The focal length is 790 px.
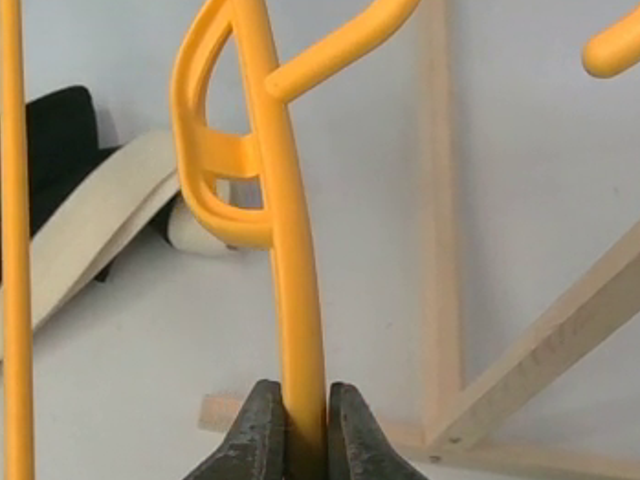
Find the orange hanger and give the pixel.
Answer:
(288, 237)

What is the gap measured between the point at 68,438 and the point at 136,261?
117 mm

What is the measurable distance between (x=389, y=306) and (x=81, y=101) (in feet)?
0.76

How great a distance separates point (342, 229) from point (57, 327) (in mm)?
193

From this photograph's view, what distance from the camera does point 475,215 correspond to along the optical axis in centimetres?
56.7

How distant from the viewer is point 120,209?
43.7 cm

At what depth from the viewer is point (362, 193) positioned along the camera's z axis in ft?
1.81

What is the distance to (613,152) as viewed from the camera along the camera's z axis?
63.9 centimetres

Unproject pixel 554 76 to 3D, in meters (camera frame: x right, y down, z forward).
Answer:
(0.196, -0.136, 0.674)

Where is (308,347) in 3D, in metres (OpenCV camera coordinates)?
(-0.002, 0.018, 0.128)

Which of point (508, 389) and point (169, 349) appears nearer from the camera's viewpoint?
point (508, 389)

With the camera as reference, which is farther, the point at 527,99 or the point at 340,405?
the point at 527,99

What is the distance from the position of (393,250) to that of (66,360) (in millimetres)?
221

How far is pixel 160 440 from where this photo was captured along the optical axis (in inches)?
16.60

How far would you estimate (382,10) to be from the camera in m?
0.15

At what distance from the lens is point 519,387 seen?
361 mm

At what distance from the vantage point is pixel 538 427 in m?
0.48

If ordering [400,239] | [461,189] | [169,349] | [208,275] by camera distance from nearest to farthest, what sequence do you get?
[169,349] → [208,275] → [400,239] → [461,189]
